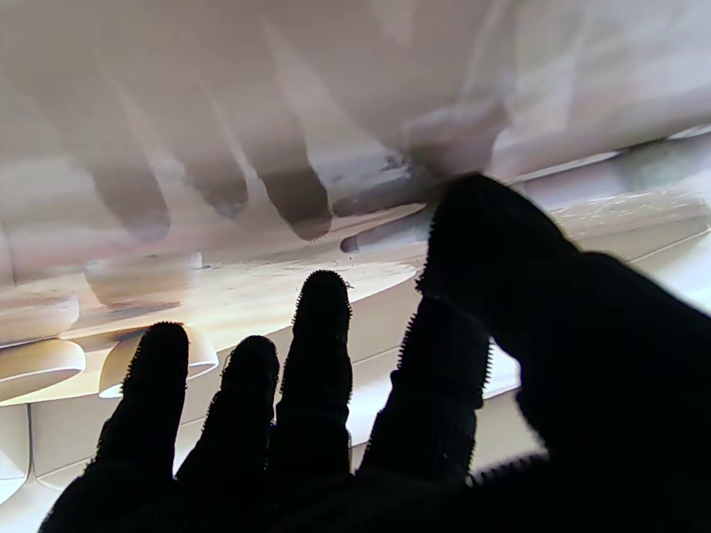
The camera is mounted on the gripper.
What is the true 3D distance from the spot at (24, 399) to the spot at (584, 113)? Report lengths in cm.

53.6 cm

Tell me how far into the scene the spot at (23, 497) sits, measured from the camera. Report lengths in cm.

36.8 cm

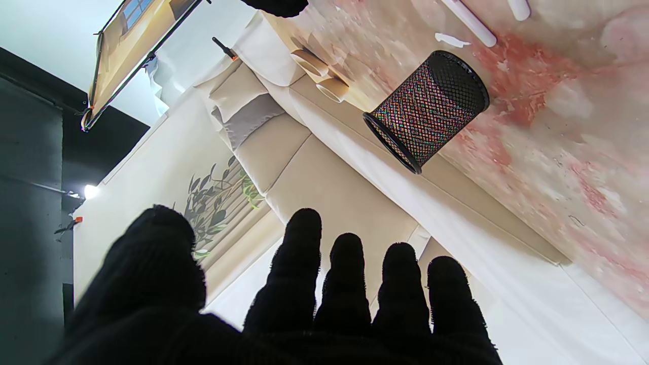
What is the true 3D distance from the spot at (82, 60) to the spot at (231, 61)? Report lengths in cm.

349.7 cm

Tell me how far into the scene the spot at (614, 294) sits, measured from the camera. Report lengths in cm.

38.9 cm

